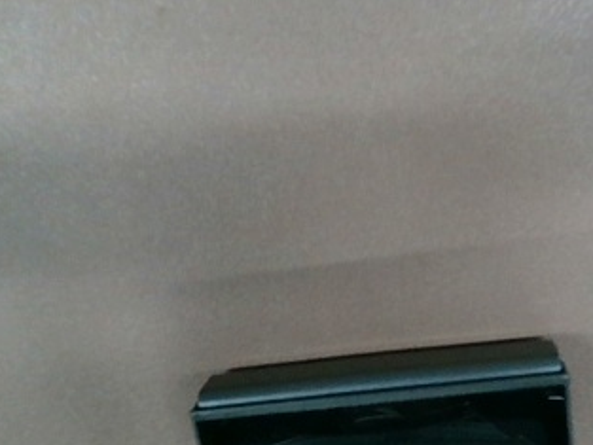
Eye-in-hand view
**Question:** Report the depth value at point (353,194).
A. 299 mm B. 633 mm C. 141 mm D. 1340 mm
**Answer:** C

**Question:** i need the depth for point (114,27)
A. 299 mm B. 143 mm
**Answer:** B

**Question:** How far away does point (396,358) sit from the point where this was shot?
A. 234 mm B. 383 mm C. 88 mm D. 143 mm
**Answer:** D

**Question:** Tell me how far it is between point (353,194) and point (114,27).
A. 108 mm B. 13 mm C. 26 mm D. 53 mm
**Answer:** D

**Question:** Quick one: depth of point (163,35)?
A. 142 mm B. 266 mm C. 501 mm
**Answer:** A

